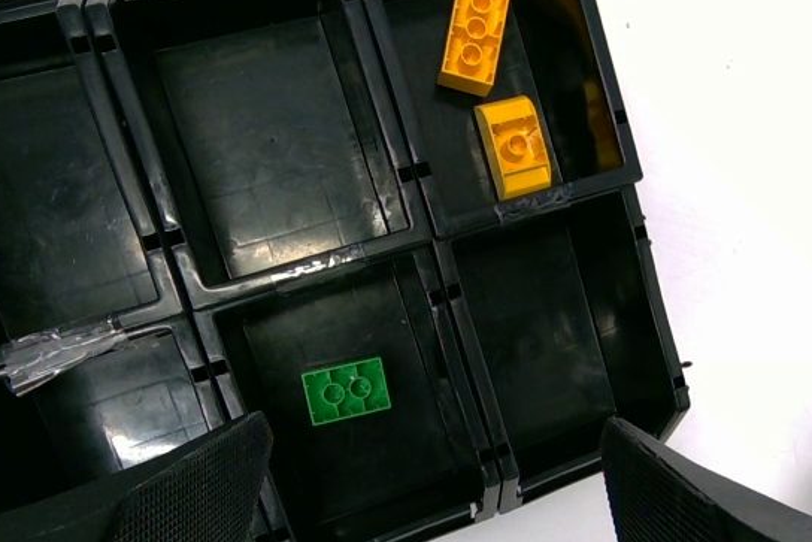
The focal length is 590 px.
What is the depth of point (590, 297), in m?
0.395
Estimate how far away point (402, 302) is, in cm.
37.2
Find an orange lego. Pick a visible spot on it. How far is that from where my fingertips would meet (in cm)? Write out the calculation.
Where the fingertips would meet: at (433, 424), depth ~ 14.9 cm
Orange lego: at (479, 14), depth ~ 34.8 cm
Forward = object depth - fingertip depth = 34.8 - 14.9 = 19.9 cm
Right of the fingertips ~ 2.0 cm
Down from the fingertips ~ -22.2 cm
Straight-line distance = sqrt(forward**2 + right**2 + down**2) = sqrt(19.9**2 + 2.0**2 + (-22.2)**2) = 29.9 cm
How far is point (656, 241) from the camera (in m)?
0.409
